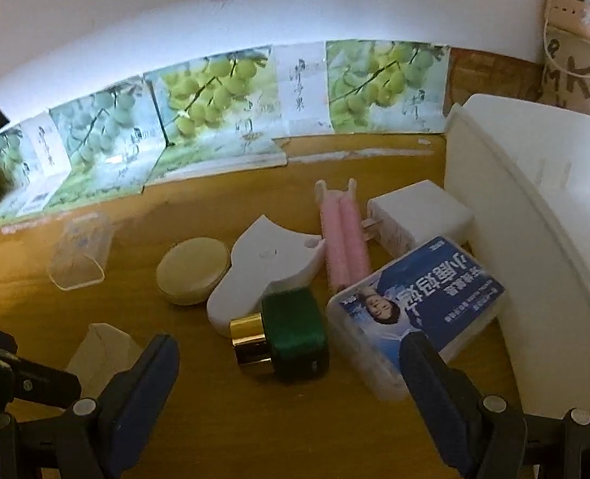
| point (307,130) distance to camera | 37.7 centimeters |
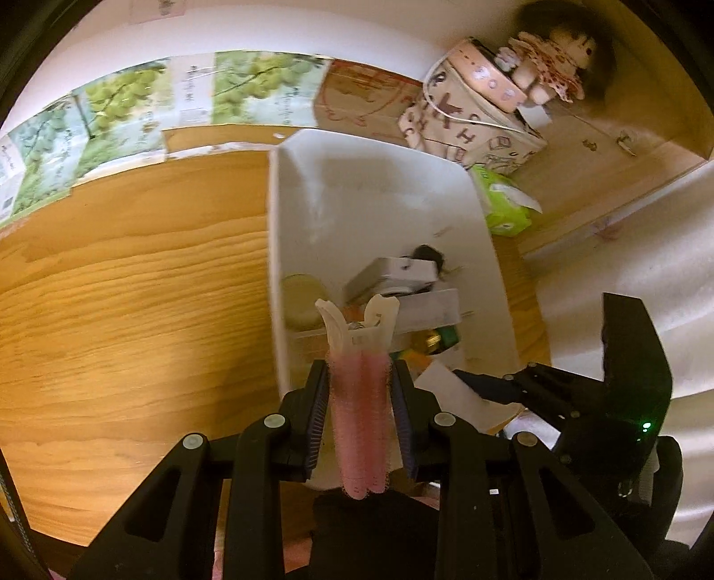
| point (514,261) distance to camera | 44.7 centimeters |
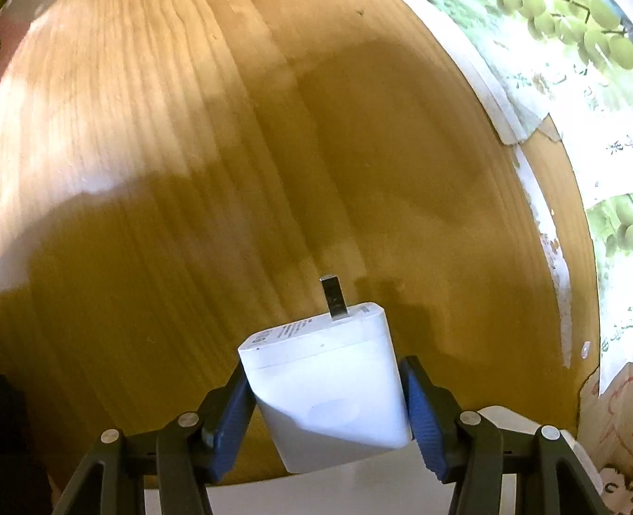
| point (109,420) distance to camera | 12.3 centimeters |
